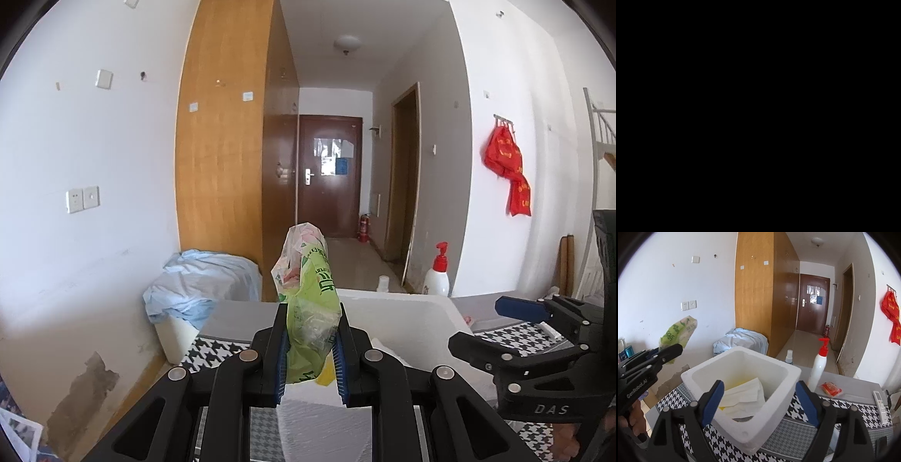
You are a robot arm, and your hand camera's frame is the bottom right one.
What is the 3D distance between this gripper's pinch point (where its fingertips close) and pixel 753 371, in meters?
0.140

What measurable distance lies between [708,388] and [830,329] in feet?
11.871

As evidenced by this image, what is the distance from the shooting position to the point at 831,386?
0.327m

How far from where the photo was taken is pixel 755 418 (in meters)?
0.114

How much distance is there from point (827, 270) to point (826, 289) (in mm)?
712

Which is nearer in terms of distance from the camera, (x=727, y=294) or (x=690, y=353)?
(x=690, y=353)

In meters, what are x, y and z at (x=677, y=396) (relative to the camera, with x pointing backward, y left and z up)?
(-0.289, 0.302, -0.163)

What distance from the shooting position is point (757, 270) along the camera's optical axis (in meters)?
1.108

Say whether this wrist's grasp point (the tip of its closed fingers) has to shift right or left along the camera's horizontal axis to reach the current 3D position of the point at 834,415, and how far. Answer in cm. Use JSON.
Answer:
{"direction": "right", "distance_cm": 5.3}

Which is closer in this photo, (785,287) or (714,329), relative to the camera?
(714,329)

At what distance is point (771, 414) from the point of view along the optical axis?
12.0cm

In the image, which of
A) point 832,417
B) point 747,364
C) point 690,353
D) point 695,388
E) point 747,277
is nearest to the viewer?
point 832,417

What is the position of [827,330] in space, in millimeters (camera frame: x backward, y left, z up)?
(-2941, -2183, 687)

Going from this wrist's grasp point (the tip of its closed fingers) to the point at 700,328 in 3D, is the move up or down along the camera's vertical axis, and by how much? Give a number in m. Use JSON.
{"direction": "up", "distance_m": 0.306}

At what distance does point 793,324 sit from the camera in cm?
296.1

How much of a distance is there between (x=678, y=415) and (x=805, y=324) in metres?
3.881

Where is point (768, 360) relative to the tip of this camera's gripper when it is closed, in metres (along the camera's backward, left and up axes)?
(-0.103, -0.017, 0.018)

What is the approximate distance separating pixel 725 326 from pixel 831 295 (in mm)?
3348

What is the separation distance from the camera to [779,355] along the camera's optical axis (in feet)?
6.823

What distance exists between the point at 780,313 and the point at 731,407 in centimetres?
164.6

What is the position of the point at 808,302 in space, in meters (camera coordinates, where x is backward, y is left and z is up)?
(-3.063, -1.602, 1.651)

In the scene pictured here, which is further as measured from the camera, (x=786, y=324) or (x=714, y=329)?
(x=786, y=324)

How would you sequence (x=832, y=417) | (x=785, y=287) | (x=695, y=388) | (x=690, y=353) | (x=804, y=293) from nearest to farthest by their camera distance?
(x=832, y=417) → (x=695, y=388) → (x=690, y=353) → (x=785, y=287) → (x=804, y=293)

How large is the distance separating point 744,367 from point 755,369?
36 mm

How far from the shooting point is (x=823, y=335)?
327.2cm

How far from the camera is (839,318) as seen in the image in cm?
198.8

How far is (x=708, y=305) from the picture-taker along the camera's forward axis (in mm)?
1075
